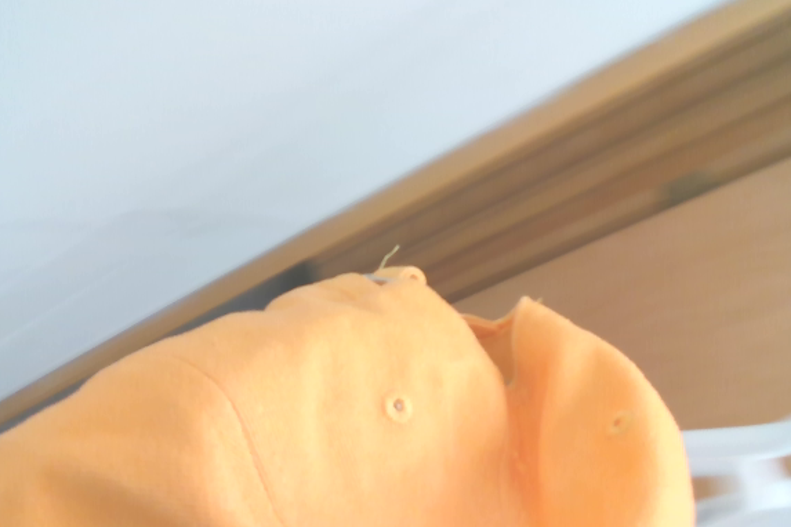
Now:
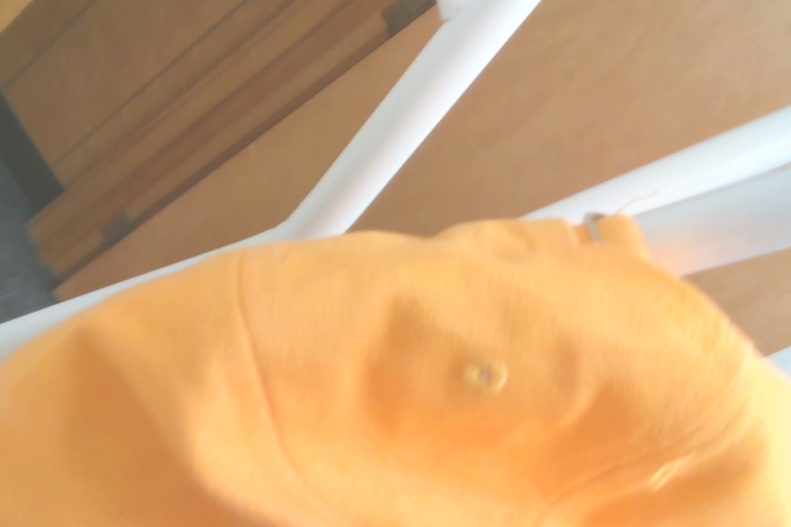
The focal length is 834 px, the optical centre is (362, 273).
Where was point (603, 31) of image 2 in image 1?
out of view
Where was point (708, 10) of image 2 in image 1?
out of view
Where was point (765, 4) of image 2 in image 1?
out of view
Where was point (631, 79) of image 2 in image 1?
out of view
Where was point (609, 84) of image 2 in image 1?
out of view
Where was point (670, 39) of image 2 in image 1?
out of view
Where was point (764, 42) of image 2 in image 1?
out of view
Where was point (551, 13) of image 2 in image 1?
out of view
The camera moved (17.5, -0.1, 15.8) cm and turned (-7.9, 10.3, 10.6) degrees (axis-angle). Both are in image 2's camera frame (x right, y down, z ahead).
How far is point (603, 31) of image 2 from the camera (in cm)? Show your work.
Same point in image 1: out of view, so can't triangulate
Depth by eye ≈ 143.8 cm
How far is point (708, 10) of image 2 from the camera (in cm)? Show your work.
Same point in image 1: out of view, so can't triangulate
Depth by eye ≈ 137.9 cm
